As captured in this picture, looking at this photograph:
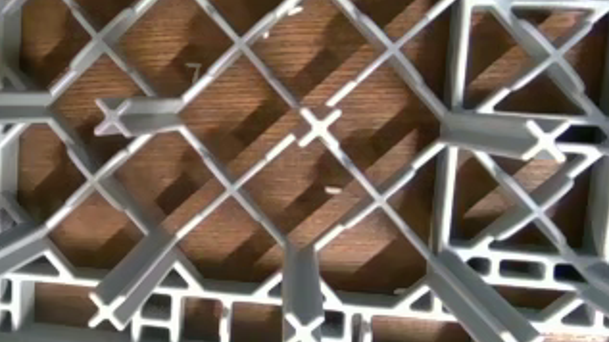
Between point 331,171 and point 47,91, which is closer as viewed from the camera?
point 47,91

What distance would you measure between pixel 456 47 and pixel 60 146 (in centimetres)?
15.9

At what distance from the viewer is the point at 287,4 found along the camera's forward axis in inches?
9.10

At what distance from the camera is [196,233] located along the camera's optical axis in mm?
255

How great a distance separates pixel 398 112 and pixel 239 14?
0.073 m

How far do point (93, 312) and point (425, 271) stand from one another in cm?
13.7

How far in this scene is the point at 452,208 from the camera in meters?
0.256

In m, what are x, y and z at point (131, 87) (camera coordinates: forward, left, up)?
(0.246, 0.070, 0.034)

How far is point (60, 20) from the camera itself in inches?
9.58

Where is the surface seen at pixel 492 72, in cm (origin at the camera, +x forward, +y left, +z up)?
(24.9, -6.8, 3.7)

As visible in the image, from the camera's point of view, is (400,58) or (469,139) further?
(400,58)

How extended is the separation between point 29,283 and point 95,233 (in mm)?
34

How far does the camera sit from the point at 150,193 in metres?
0.254

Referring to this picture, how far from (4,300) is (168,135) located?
0.320 ft

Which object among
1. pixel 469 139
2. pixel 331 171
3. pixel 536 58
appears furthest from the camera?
pixel 331 171

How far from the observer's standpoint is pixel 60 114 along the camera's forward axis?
0.801ft

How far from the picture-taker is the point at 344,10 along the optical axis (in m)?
0.238

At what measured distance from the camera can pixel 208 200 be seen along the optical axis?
0.254 meters

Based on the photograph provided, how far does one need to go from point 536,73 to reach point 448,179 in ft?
0.150

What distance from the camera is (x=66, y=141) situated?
0.235m

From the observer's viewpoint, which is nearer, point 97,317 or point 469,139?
point 469,139

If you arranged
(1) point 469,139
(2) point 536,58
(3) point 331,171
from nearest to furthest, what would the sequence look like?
(1) point 469,139, (2) point 536,58, (3) point 331,171

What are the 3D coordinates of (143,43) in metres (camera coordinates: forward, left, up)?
(0.246, 0.065, 0.052)
